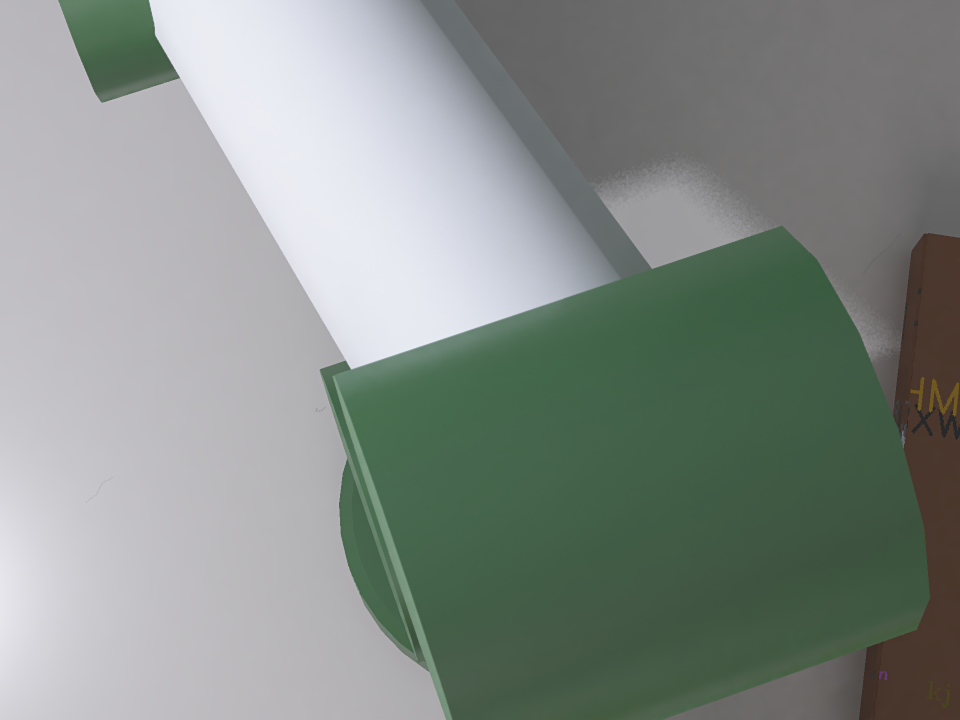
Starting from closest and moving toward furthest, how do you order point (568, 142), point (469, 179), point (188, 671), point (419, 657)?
point (469, 179) → point (419, 657) → point (188, 671) → point (568, 142)

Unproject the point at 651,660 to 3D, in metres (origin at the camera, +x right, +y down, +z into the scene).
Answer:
(0.030, 0.053, 0.364)

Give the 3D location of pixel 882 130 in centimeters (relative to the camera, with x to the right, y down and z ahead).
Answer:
(13.4, -7.6, 68.4)

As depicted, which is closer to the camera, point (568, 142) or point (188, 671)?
point (188, 671)

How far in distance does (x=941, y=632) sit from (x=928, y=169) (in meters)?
0.157

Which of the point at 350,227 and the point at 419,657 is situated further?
the point at 419,657

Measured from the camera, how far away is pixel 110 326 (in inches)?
26.18

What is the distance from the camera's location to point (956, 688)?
0.620m

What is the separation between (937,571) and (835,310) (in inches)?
11.14

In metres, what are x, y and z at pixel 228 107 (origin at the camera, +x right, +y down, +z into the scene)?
(-0.055, -0.055, 0.452)

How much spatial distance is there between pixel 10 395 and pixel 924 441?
0.949 feet

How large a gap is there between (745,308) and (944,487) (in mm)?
287

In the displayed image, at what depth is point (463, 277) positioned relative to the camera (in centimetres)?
39.4

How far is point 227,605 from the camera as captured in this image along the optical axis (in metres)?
0.644

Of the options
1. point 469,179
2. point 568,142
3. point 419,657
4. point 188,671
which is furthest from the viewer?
point 568,142

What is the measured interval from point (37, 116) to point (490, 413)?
0.364 m

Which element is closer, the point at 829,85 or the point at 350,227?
the point at 350,227

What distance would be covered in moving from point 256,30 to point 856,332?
0.516 feet

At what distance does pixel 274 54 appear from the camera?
441 millimetres

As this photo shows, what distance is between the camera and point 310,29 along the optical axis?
1.440 feet

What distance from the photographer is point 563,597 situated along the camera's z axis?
0.355 meters

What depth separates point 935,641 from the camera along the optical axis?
62.3cm

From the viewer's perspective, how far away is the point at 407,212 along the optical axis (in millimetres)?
406
